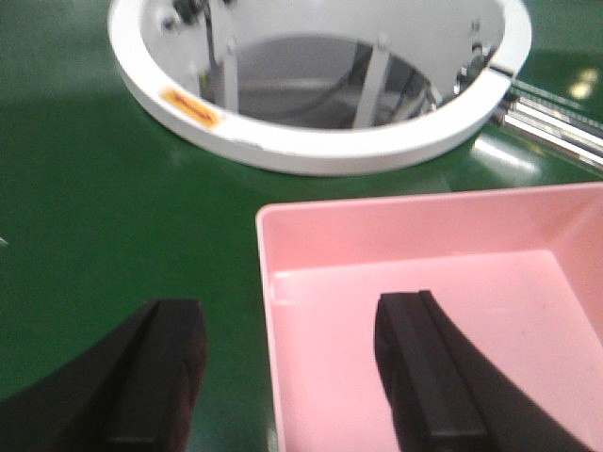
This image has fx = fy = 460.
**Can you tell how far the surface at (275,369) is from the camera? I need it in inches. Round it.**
12 inches

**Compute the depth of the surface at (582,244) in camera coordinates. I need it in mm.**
439 millimeters

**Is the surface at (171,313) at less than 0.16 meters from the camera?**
yes

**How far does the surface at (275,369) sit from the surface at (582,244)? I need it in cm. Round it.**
32 centimeters

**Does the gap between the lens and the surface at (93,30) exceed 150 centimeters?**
no

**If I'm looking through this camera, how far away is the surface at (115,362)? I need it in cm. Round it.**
9 centimeters

